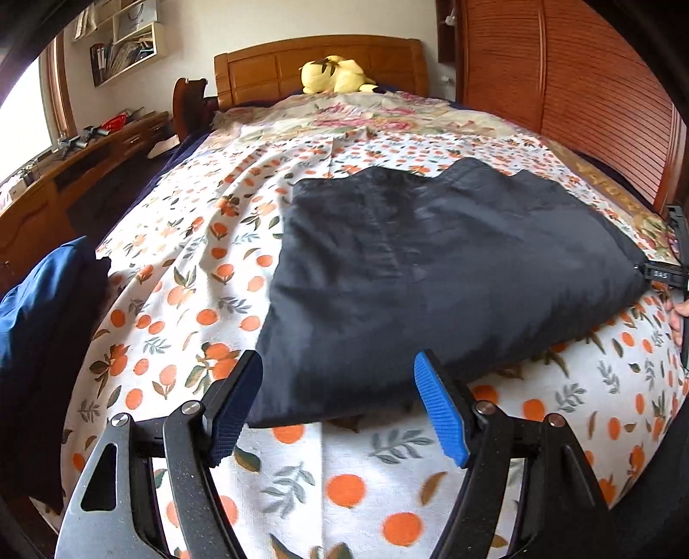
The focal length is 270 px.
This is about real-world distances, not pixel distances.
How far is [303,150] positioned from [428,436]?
1.975ft

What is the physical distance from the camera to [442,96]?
1.545 m

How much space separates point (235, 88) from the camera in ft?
4.238

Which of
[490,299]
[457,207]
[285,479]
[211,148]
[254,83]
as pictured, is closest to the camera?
[285,479]

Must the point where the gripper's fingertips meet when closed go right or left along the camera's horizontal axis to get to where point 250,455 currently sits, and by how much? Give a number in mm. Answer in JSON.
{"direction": "left", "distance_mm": 50}

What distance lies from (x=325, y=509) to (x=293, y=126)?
3.529 ft

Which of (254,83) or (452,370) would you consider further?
(254,83)

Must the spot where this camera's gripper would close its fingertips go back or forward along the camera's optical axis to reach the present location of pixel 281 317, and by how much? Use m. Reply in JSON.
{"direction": "forward", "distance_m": 0.027}

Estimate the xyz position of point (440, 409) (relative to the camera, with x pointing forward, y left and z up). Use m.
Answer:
(0.081, -0.036, -0.041)

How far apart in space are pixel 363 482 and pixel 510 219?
24.3 centimetres

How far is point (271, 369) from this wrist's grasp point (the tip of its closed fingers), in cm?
3.6

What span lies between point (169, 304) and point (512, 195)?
0.435 m

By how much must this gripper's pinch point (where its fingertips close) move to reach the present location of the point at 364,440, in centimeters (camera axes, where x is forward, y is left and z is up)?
(0.6, -1.6, -5.2)

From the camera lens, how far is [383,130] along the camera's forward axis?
70.7cm

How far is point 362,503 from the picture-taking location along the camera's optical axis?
0.105 meters

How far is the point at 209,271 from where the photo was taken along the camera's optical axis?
267mm

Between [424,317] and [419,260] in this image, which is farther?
[419,260]

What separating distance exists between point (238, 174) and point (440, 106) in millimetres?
1255

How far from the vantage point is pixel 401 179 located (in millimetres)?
348

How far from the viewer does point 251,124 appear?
1.006 m

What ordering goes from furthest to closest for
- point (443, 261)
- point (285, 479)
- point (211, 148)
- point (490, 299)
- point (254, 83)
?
point (254, 83) > point (211, 148) > point (443, 261) > point (490, 299) > point (285, 479)

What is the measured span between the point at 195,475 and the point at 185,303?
0.739 feet

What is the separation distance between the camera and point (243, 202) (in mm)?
382

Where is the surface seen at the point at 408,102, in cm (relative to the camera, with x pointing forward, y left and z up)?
(120.2, -40.5, 107.7)

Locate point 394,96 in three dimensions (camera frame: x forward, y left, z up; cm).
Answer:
(124.3, -33.3, 114.9)

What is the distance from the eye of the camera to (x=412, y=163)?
1.599 ft
